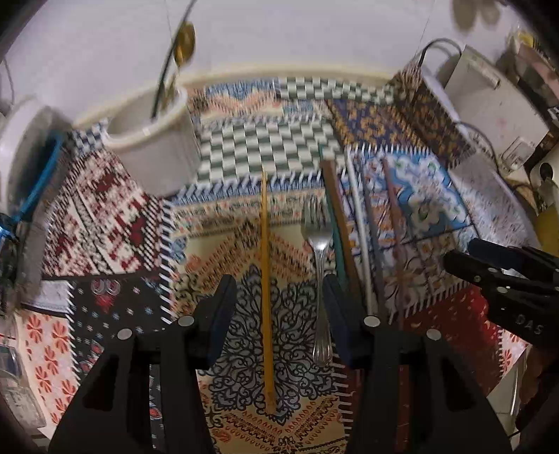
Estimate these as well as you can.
Less than 8 centimeters between the lens and the yellow chopstick at x=265, y=280? (yes/no)
No.
